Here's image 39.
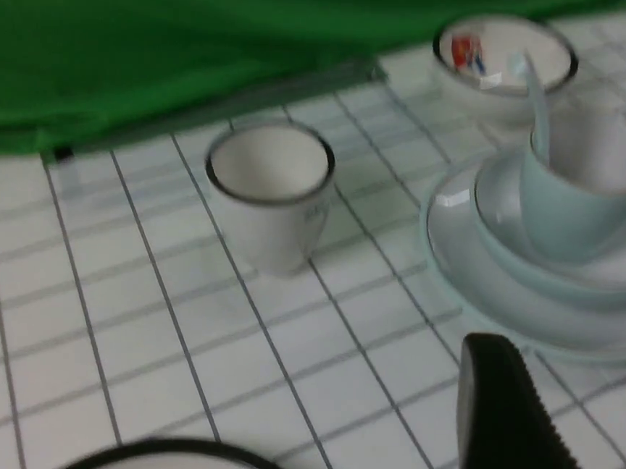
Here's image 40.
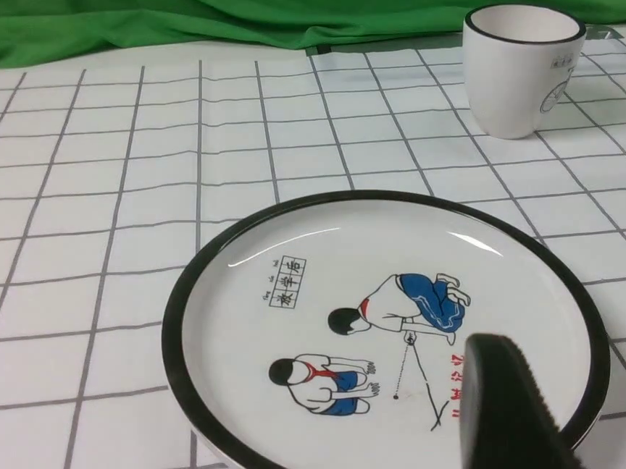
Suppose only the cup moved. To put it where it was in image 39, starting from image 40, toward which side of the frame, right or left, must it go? Left.
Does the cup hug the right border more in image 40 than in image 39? Yes.
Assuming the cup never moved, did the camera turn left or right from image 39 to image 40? Left.
